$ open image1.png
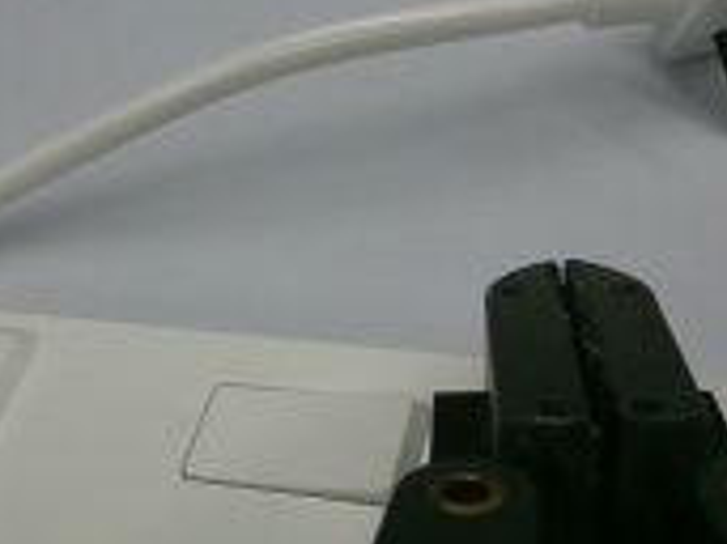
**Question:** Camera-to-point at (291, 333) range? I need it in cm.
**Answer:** About 15.9cm from the camera.

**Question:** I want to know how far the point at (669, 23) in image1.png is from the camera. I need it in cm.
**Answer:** 16.3cm or so.

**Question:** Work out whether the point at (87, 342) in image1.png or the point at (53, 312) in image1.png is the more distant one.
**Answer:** The point at (53, 312) in image1.png is further.

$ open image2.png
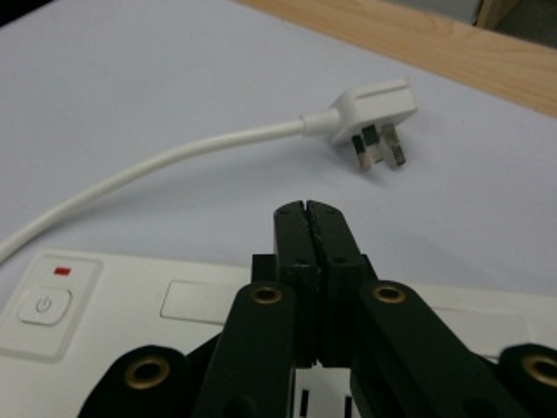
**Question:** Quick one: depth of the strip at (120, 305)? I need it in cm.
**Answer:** Maybe 13.4cm.

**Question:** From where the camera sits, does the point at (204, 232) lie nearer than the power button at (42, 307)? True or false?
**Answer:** false

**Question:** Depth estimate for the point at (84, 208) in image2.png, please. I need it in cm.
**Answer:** About 19.4cm.

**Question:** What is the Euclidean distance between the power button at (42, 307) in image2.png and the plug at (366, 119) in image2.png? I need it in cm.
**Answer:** They're about 14.9cm apart.

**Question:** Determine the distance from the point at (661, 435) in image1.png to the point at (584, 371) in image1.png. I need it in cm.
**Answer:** Roughly 1.3cm in a straight line.

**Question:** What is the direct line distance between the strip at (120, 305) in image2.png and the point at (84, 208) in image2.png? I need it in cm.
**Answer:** Looks like 8.3cm.

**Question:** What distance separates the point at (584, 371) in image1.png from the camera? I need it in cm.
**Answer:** About 8.3cm from the camera.

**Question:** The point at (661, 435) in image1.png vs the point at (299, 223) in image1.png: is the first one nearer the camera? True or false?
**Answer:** true

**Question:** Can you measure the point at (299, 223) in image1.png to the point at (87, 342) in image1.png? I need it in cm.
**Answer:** Roughly 5.1cm.

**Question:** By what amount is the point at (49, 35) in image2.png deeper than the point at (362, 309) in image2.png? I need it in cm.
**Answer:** Just about 23.8cm.

